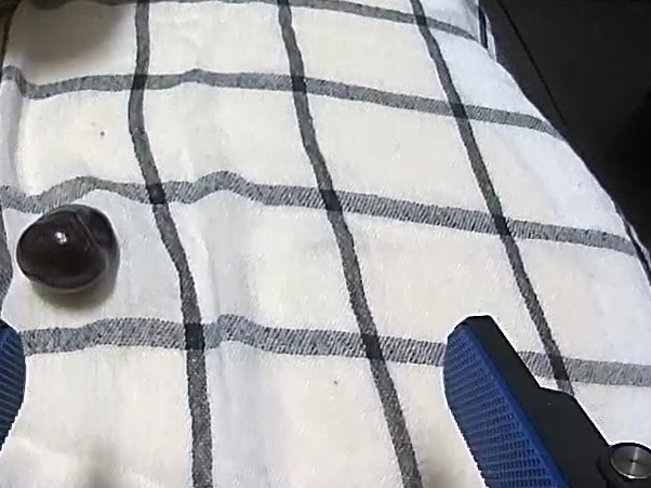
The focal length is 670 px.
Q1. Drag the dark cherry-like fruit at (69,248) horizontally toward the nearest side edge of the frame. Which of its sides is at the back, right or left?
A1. right

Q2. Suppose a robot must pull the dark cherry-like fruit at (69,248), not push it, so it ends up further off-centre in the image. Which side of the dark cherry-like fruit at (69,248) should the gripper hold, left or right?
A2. left

